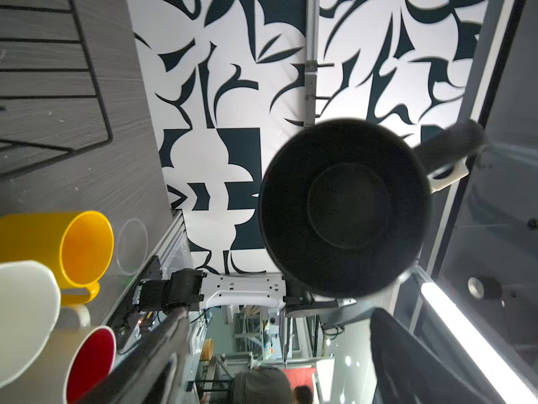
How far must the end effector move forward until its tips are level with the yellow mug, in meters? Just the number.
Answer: 0.125
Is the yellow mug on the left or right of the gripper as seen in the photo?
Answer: left
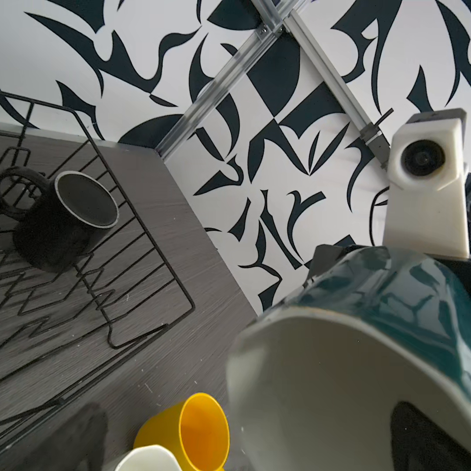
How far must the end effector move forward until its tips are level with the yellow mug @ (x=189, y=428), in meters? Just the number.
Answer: 0.192
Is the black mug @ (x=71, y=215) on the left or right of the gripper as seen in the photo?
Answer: left
